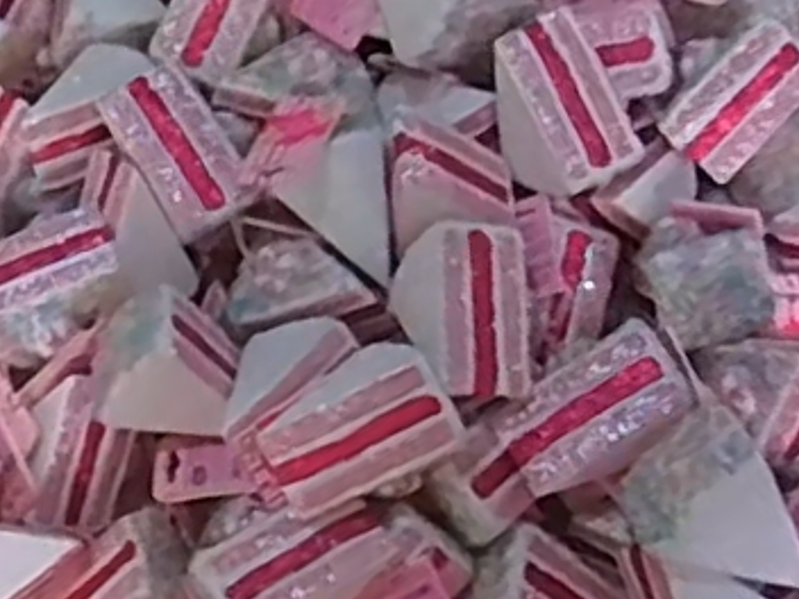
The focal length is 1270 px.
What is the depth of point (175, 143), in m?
0.682
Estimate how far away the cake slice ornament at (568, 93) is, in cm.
69.3
